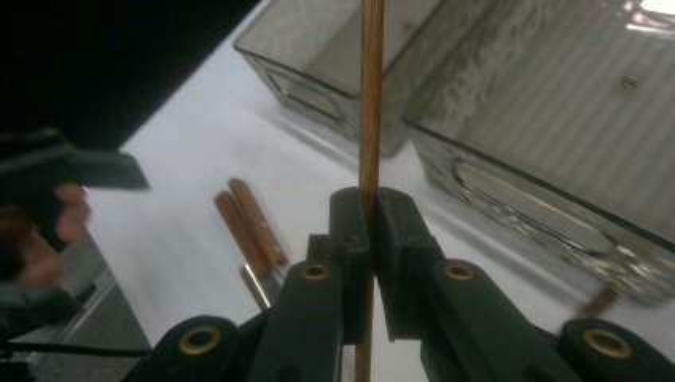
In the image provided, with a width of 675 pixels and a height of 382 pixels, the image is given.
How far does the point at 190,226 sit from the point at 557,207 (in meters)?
0.291

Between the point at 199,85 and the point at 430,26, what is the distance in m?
0.302

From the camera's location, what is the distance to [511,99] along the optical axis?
0.257m

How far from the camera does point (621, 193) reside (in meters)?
0.204

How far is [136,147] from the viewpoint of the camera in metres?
0.410

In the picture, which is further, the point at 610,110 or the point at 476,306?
the point at 610,110

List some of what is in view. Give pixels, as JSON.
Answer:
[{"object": "clear bins", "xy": [557, 120]}]

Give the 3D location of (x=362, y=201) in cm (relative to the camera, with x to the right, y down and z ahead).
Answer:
(0.6, 0.3, 8.6)

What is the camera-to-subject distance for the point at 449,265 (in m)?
0.068

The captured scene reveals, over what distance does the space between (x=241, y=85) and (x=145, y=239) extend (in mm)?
192

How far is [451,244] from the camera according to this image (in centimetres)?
22.9

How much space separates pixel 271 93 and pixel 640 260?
0.979 ft

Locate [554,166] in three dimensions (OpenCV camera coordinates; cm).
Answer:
(14.2, -1.6, 22.4)

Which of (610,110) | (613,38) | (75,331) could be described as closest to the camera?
(610,110)

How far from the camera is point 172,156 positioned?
0.378 m

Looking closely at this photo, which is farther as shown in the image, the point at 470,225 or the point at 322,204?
the point at 322,204

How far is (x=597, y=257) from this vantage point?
0.543ft

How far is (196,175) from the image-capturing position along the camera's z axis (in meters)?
0.350
